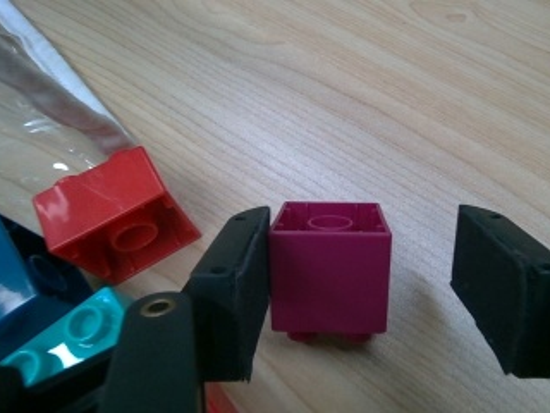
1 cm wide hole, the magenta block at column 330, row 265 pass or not No
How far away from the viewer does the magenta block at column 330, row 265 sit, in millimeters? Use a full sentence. The camera sees the magenta block at column 330, row 265 at a depth of 82 mm.
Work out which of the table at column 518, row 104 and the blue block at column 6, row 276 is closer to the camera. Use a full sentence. Between the blue block at column 6, row 276 and the table at column 518, row 104, the nearer to the camera turns out to be the blue block.
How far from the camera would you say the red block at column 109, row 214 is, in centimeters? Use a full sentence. The depth of the red block at column 109, row 214 is 9.7 cm.
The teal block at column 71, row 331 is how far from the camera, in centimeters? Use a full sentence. The range from the camera to the teal block at column 71, row 331 is 9.2 cm.
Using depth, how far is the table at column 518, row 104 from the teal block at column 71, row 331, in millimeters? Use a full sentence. Going straight from the table at column 518, row 104 to the teal block at column 71, row 331 covers 170 mm.
